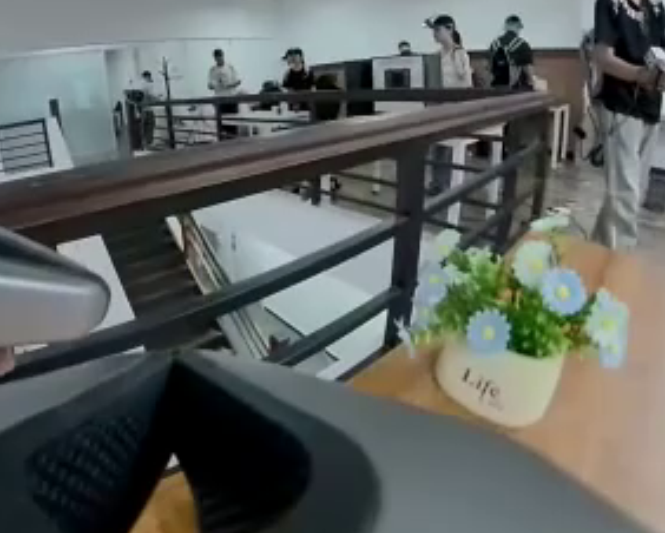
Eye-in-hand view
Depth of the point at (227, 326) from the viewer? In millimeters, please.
4249 mm.
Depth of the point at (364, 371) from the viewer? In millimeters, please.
435 mm.
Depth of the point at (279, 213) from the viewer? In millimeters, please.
3304 mm.
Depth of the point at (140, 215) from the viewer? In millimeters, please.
373 mm.
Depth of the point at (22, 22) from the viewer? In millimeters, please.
2903 mm.
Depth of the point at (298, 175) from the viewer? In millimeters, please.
537 mm.
